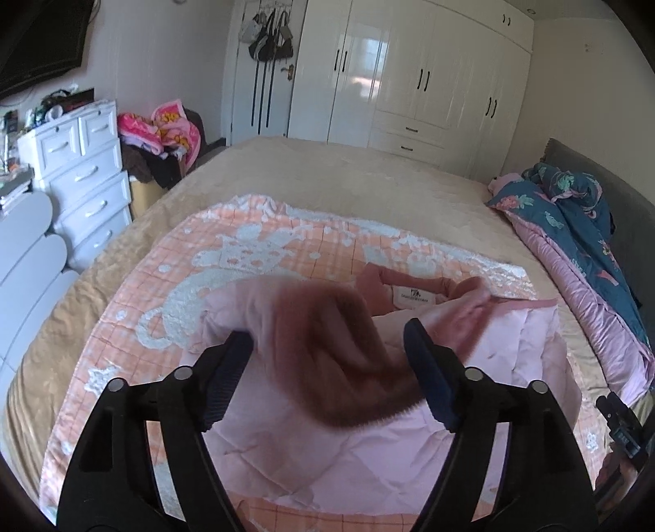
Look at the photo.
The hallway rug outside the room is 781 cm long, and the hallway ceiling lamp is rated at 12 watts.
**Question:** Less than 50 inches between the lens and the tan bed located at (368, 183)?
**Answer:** yes

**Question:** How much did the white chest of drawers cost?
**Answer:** I can't tell its price from the photo.

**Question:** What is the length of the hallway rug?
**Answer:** The hallway rug is 781 cm long.

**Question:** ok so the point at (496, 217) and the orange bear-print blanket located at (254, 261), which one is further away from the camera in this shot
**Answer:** the point at (496, 217)

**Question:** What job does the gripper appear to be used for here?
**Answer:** It seems to be handling or folding a piece of clothing on a bed.

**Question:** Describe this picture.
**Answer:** Two black gripper jaws reach over a pink garment lying on a checked blanket on a bed, with white wardrobes, a white chest of drawers and a wall-mounted screen around the room.

